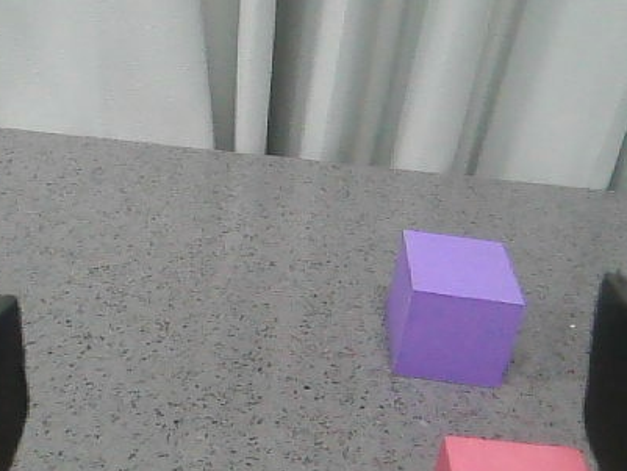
**Question:** Does the point at x=308, y=421 lie farther from the camera than the point at x=537, y=463? Yes or no?
**Answer:** yes

**Question:** Could you figure out which of the point at x=304, y=28 and the point at x=515, y=390 is farther away?
**Answer:** the point at x=304, y=28

**Question:** How far back from the lens is the point at x=280, y=354? (in centimetres) Round it.
**Answer:** approximately 44 centimetres

